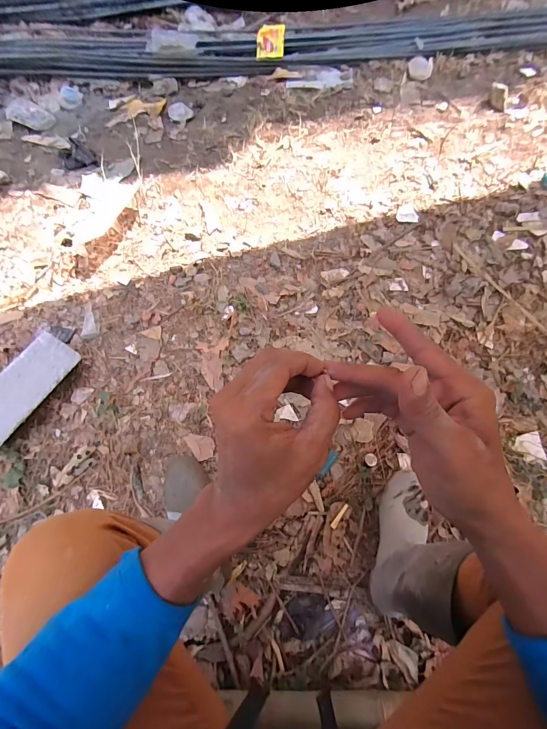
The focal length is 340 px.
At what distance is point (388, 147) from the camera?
43.92 inches

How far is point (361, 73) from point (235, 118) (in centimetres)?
48.3

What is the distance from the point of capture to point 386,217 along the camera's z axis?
102.7cm

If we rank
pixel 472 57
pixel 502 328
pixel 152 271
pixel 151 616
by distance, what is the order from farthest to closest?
pixel 472 57 → pixel 152 271 → pixel 502 328 → pixel 151 616

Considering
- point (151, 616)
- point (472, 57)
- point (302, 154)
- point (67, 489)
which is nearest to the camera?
point (151, 616)

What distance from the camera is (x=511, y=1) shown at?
1.36 metres

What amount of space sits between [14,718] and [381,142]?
1.42 meters

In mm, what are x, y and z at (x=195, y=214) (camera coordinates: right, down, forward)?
(-238, -457, 1043)

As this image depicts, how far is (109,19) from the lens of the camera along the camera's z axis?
1374mm

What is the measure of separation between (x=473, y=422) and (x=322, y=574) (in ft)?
1.96

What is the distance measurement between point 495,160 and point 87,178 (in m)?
1.29

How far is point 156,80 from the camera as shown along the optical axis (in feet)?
4.10

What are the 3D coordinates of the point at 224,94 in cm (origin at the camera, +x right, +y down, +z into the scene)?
(-17.7, -97.1, 123.2)

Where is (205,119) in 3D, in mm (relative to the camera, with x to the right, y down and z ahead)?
(-237, -849, 1187)

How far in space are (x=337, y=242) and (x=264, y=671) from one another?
39.78 inches

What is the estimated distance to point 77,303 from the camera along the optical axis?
0.94 metres

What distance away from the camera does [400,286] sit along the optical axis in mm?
941

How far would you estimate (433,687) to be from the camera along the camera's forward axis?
35.4cm

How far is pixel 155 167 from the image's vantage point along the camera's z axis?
3.628ft

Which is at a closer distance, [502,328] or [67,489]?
[67,489]

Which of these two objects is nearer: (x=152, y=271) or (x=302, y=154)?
(x=152, y=271)

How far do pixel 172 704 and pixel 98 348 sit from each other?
0.76 metres

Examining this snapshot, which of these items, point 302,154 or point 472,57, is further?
point 472,57
